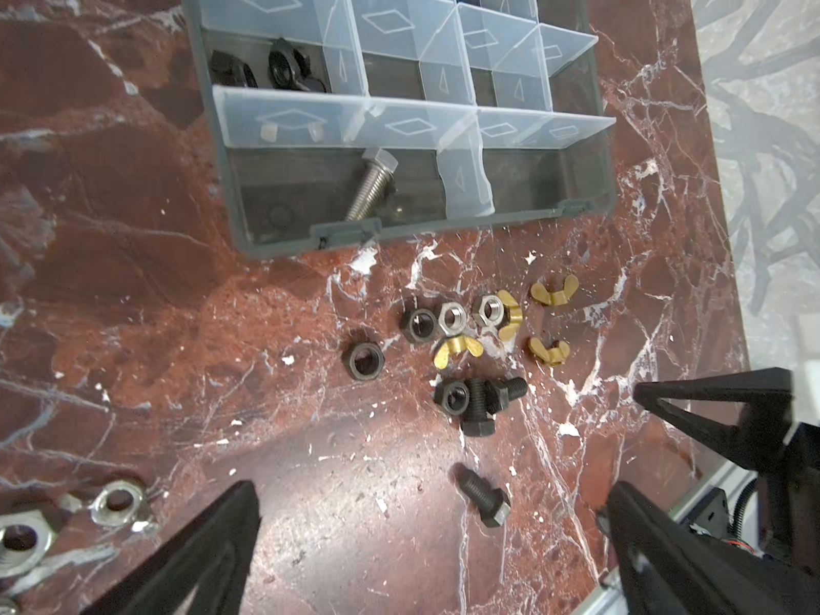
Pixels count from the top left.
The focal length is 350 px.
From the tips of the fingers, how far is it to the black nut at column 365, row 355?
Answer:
14.8 cm
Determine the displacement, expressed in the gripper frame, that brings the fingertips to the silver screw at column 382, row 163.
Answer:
Left by 3.2 cm; up by 6.5 cm; forward by 17.7 cm
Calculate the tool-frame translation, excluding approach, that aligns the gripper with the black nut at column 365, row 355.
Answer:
Left by 4.6 cm; down by 4.4 cm
